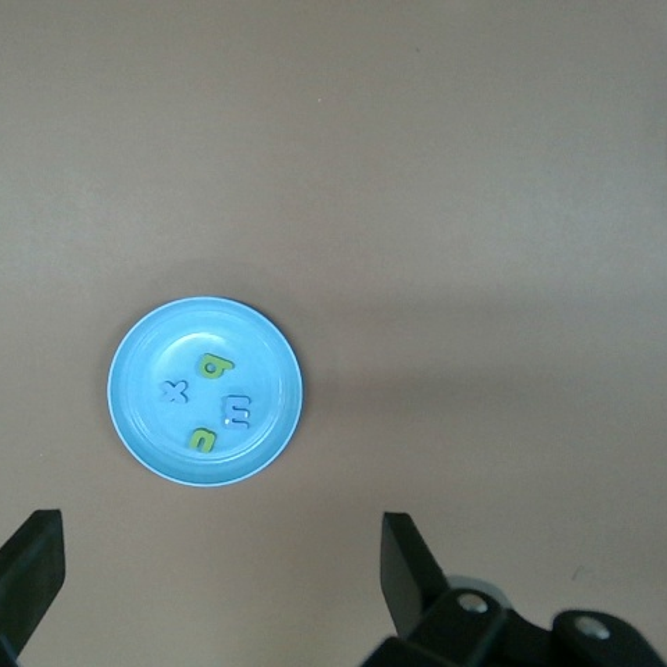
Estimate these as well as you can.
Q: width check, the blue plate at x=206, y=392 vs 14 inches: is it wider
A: No.
